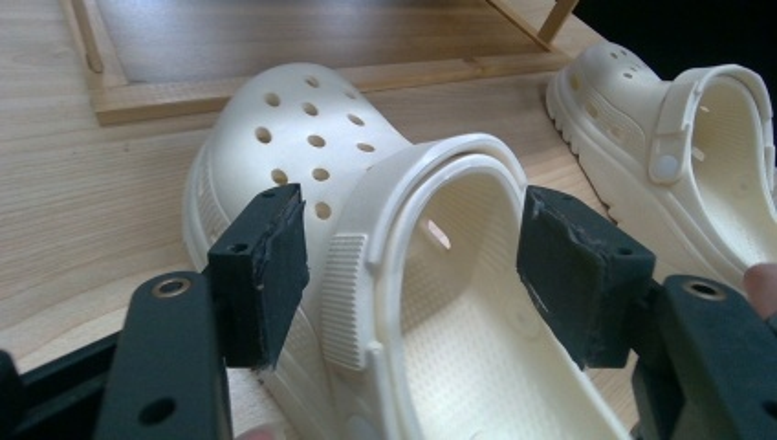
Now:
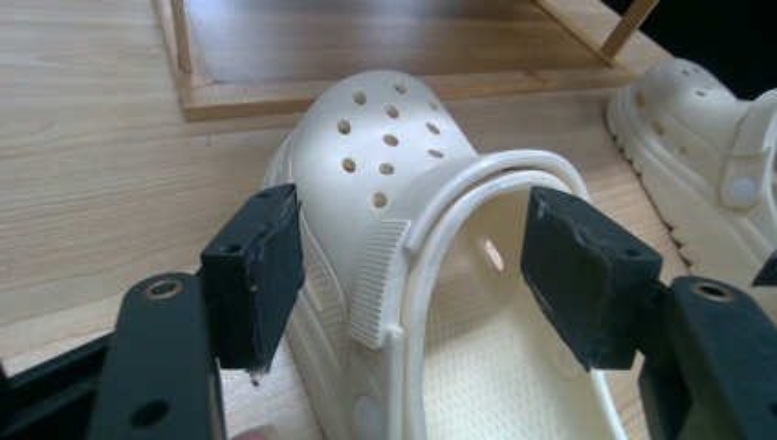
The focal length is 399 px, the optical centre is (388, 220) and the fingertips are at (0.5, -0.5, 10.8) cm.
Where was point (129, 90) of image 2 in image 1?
[29, 94]
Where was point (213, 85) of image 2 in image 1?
[130, 85]
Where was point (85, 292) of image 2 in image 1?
out of view
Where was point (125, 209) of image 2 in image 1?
[28, 227]
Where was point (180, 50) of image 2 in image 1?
[88, 48]
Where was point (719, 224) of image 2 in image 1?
[648, 200]
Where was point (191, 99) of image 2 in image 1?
[104, 102]
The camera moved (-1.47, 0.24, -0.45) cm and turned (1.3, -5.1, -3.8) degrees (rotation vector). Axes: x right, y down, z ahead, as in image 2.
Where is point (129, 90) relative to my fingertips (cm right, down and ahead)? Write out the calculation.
Same point in image 1: (29, 94)
Lens distortion: small
Corrected for the turn = (29, 94) rotated by (-1.3, 5.1, 3.8) degrees = (99, 92)
Parallax in x = 99 - 129 = -30 px
Pixels from centre = 99 - 388 = -289 px
Depth = (focal length * move right - pixels from centre * move ahead) / parallax = (399 * (-1.47) - (-289) * (-0.45)) / (-30) = (-586.53 - 130.05) / (-30) = -716.58 / (-30) = 23.9 cm
Right of the camera: about -15.7 cm
Down from the camera: about -7.9 cm
From the fingertips = (right, down, depth) - fingertips = (-15.7, -7.9, 23.9) - (0.5, -0.5, 10.8) = (-16.2, -7.4, 13.1) cm
Between the fingers? no
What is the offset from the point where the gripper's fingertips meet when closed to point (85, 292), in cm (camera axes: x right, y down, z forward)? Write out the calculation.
Same point in image 1: out of view, so can't triangulate
Depth: about 16.5 cm
Right of the camera: about -12.7 cm
Down from the camera: about 3.0 cm
From the fingertips = (right, down, depth) - fingertips = (-12.7, 3.0, 16.5) - (0.5, -0.5, 10.8) = (-13.2, 3.5, 5.7) cm
Between the fingers? no
